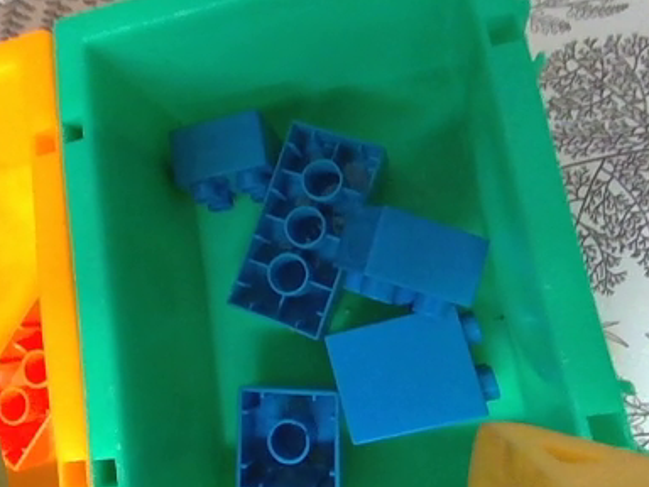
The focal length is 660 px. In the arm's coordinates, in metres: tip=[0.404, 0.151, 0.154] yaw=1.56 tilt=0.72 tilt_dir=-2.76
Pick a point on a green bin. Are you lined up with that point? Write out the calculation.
Green bin: at (360, 88)
Spot straight below the gripper: (350, 402)
Offset right in the picture ≈ 0.006 m
Offset up in the picture ≈ 0.105 m
Picture right, in the arm's axes = (cos(yaw), sin(yaw)) = (cos(1.56), sin(1.56)) = (0.011, 1.000)
Picture up, in the arm's axes = (-sin(yaw), cos(yaw)) = (-1.000, 0.011)
Move = offset right × picture right + offset up × picture up = 0.006 × (0.011, 1.000) + 0.105 × (-1.000, 0.011) = (-0.105, 0.007) m
Target = tip + move = (0.404, 0.151) + (-0.105, 0.007) = (0.299, 0.158) m
Length of the move = √((-0.105)² + 0.007²) = 0.105 m
Lined up (within 0.02 m)? 0.105 ≥ 0.02, so no
